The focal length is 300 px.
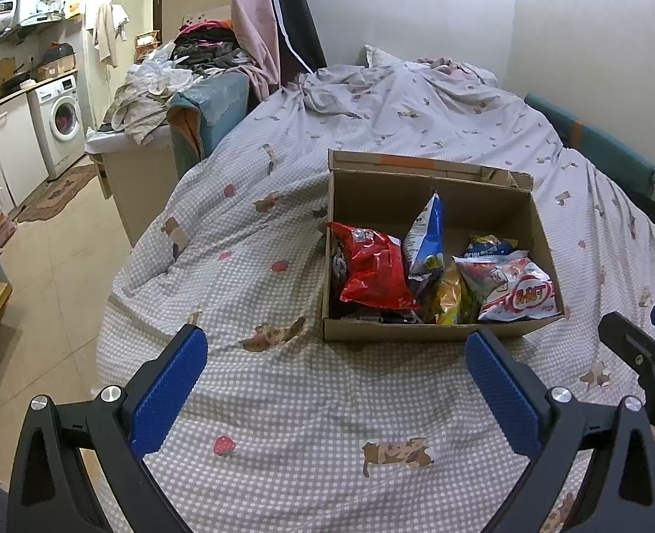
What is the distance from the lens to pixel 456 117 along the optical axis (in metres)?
1.094

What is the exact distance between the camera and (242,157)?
534 mm

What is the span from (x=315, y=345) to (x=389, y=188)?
21.1 centimetres

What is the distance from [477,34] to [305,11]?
1.042 m

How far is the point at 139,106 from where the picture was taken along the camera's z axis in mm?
622

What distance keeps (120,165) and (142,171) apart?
0.086m

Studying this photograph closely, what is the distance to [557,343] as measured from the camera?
1.059 feet

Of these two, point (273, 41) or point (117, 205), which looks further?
point (273, 41)

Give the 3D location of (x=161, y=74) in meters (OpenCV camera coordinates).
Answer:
(-0.489, -0.541, 0.654)

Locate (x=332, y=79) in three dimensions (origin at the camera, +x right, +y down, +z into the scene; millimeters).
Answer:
(20, -802, 1136)

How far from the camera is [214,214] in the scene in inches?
18.50

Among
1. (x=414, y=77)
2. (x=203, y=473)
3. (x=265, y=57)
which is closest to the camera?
(x=203, y=473)

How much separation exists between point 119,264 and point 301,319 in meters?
1.150

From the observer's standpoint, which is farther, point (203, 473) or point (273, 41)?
point (273, 41)

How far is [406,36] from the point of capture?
127.9 centimetres

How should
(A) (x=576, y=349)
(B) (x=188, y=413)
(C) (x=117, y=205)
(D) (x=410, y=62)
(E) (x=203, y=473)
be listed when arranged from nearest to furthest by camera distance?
(E) (x=203, y=473)
(B) (x=188, y=413)
(A) (x=576, y=349)
(C) (x=117, y=205)
(D) (x=410, y=62)

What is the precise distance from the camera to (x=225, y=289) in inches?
15.11

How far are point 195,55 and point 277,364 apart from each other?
93.5 centimetres

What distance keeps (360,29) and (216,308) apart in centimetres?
161.3

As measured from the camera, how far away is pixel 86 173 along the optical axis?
172.6 cm

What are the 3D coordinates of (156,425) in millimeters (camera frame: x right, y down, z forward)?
(-49, 47, 70)

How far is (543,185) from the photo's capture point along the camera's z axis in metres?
0.613

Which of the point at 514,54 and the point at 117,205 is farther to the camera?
the point at 514,54
